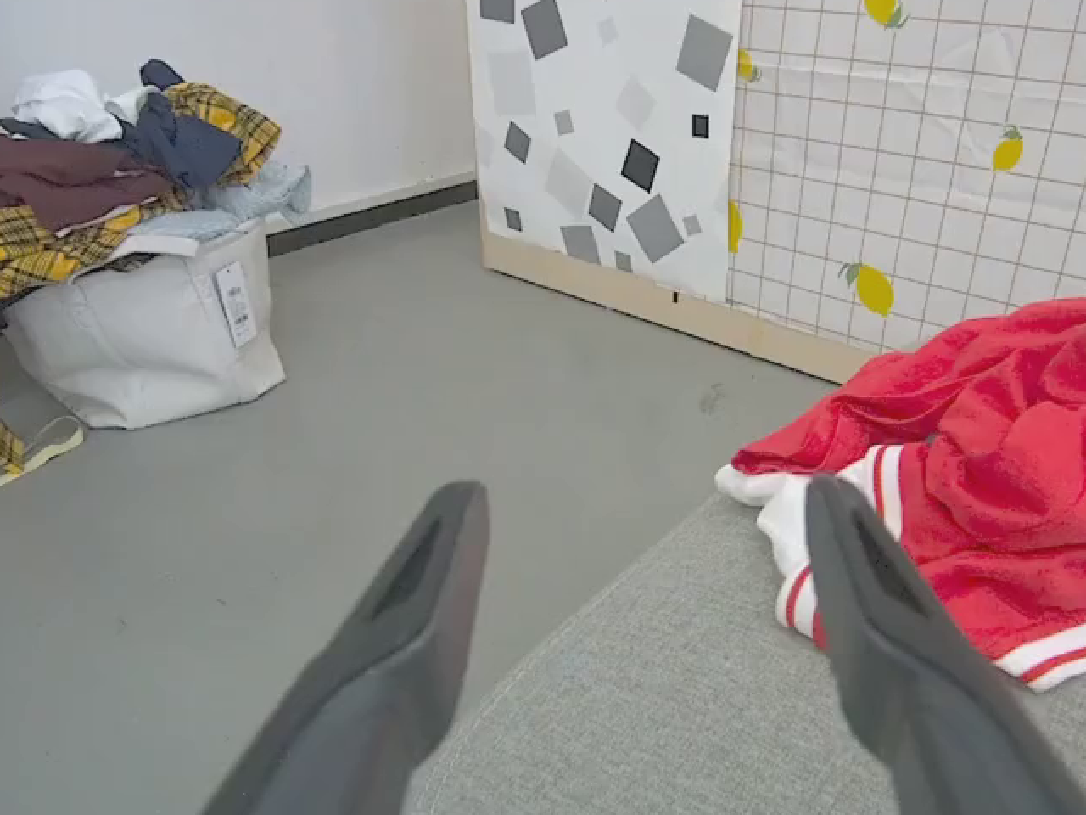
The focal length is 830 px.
By my estimate, the garment at (1056, 462) is 28cm from the camera.
Measured end to end, the white laundry bag at (126, 306) is approximately 34cm.
The estimated depth of the white laundry bag at (126, 306) from the camera is 109cm.
